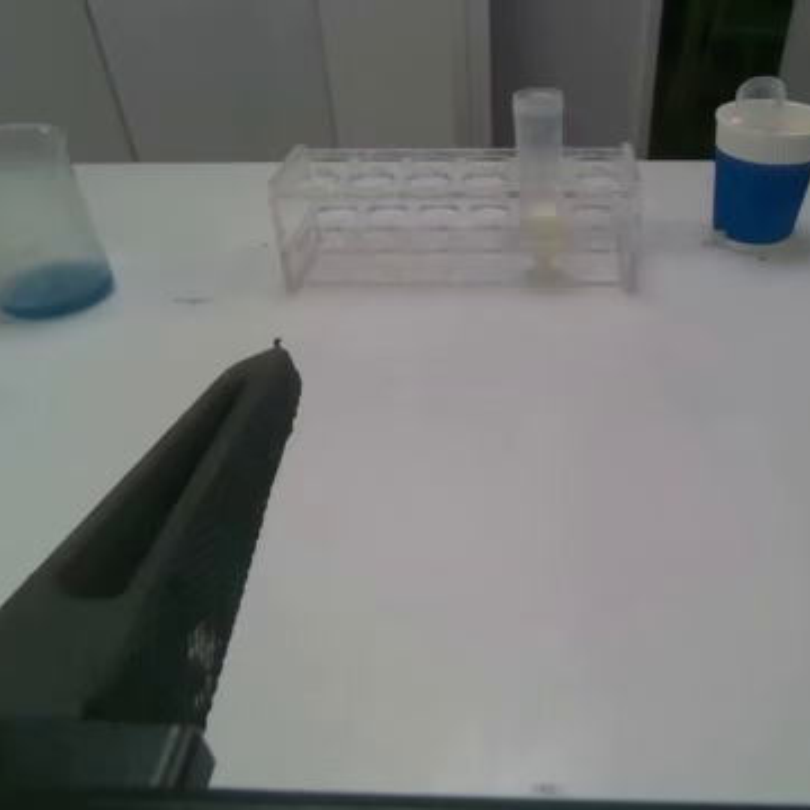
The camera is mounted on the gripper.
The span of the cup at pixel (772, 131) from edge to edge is 6.6 centimetres.
